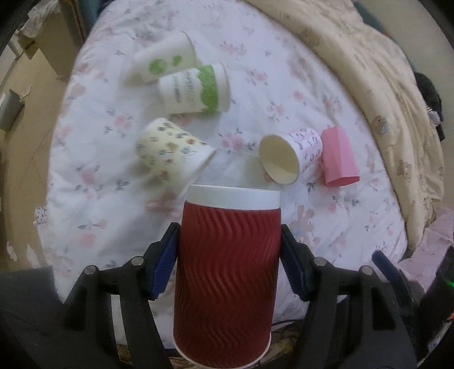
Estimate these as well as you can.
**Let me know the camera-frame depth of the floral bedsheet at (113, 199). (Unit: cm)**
18.4

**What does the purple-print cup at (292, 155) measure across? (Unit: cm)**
5.7

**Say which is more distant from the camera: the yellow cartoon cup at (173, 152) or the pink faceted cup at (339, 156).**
pink faceted cup

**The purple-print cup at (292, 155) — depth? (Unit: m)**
0.191

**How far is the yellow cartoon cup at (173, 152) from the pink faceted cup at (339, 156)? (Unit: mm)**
243

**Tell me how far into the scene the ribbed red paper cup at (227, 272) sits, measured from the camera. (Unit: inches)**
3.3

